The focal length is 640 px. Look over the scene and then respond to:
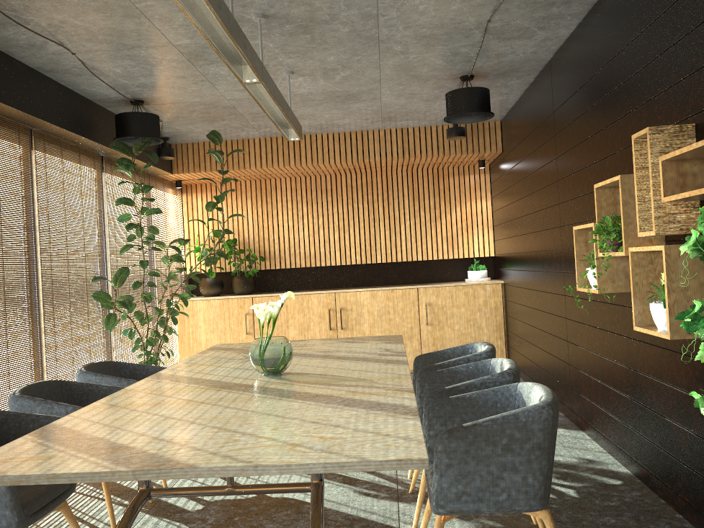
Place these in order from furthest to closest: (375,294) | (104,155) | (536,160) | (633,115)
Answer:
1. (375,294)
2. (104,155)
3. (536,160)
4. (633,115)

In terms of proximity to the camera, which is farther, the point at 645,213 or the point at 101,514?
the point at 101,514

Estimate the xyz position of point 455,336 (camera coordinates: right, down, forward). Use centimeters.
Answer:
(152, 105, 936)

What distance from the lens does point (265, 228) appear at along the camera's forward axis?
10119mm

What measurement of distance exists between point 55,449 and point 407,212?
779cm

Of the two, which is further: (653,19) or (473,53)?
(473,53)

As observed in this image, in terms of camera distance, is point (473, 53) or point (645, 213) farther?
point (473, 53)

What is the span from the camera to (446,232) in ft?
33.4

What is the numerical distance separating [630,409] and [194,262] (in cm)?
725

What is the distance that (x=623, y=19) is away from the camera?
14.0 ft

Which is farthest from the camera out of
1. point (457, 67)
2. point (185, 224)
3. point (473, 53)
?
point (185, 224)

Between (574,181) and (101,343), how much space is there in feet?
17.6

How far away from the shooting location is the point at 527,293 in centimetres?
779

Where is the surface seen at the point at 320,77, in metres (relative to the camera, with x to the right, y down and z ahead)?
(-0.31, -1.84, 6.29)

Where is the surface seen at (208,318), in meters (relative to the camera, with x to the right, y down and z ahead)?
(-2.15, 0.81, 9.56)

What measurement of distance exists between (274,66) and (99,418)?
3.76m

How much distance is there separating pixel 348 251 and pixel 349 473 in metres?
5.36

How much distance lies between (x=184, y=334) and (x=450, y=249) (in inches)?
168

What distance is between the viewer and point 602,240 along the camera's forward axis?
13.5 feet

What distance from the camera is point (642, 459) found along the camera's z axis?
4431 mm

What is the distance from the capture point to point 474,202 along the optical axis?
9.94 m

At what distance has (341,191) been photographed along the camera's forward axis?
1025 cm

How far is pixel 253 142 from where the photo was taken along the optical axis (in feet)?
29.5
